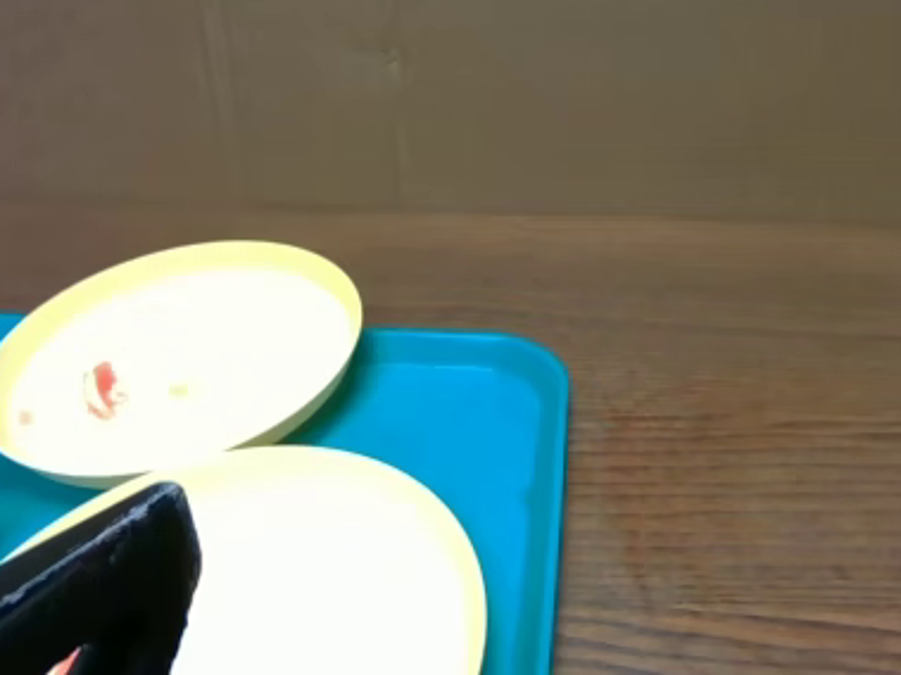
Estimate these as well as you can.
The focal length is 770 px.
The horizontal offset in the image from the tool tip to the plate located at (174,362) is 21 cm left.
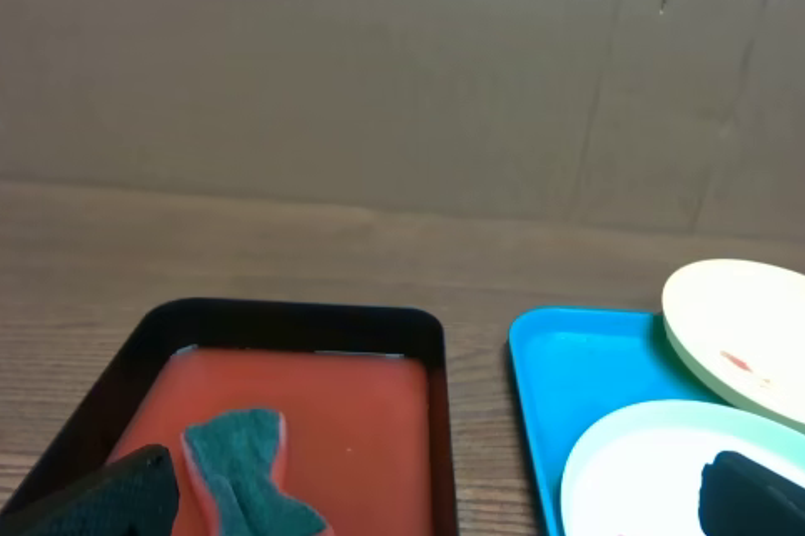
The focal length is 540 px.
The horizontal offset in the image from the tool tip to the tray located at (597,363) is 11 cm right.
